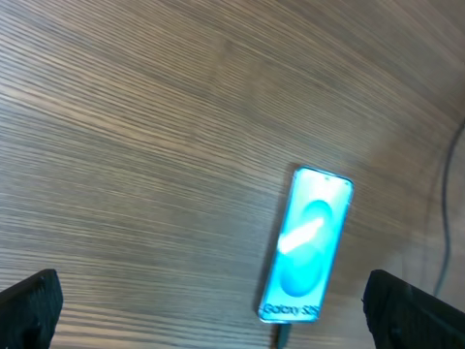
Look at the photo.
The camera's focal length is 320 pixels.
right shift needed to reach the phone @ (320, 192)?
Yep.
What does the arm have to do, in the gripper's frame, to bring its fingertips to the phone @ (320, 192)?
Right: 96 millimetres, down: 69 millimetres, forward: 182 millimetres.
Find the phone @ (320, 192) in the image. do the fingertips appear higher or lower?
Lower.
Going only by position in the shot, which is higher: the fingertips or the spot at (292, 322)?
The fingertips.
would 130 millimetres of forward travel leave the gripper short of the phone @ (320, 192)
Yep.
